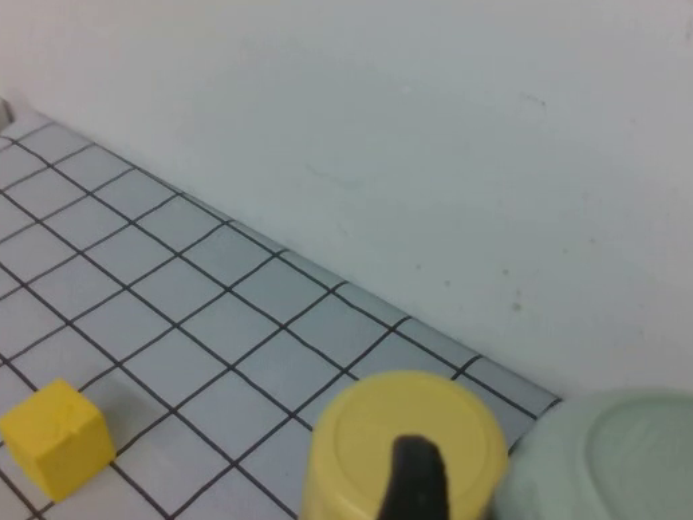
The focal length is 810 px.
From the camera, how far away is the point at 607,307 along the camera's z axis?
35.3 centimetres

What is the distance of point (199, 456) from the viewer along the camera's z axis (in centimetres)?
38.8

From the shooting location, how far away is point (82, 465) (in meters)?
0.38

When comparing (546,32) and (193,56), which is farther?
(193,56)

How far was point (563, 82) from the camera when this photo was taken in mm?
303

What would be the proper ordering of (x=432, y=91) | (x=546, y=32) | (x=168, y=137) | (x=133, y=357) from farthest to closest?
(x=168, y=137)
(x=133, y=357)
(x=432, y=91)
(x=546, y=32)

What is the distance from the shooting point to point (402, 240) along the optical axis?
420 millimetres

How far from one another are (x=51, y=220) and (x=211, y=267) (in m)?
0.12

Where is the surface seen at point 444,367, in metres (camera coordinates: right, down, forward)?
(0.051, 0.057, 0.424)

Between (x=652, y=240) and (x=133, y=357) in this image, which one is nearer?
(x=652, y=240)

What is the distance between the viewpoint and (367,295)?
1.528 feet

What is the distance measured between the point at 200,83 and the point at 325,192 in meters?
0.10

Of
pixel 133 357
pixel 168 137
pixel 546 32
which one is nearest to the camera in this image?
pixel 546 32

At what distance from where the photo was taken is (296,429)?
400 millimetres

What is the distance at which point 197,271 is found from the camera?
485 mm

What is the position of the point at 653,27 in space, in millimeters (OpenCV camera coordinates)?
(100, -76, 268)

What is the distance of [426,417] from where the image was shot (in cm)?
24.1

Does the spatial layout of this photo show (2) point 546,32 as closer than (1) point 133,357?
Yes

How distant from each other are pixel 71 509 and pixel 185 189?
23.5 centimetres

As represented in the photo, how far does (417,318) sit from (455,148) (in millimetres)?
124

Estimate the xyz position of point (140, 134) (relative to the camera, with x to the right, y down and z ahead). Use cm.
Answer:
(-13.6, -8.3, 53.6)

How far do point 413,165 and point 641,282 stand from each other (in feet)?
0.38

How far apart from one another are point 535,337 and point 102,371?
0.23 meters
